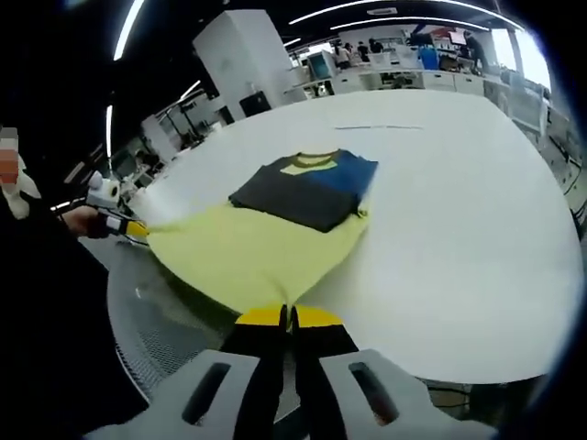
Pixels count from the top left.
the spot at x=241, y=73 distance from lens	2.4m
the spot at x=373, y=153 camera range	0.4m
the spot at x=349, y=91 vs the spot at x=410, y=308 farther	the spot at x=349, y=91
the spot at x=280, y=76 distance from lens	2.6m
more remote of the spot at x=383, y=153 and the spot at x=228, y=76	the spot at x=228, y=76
the spot at x=280, y=76 ↔ the spot at x=383, y=153 distance	3.1m
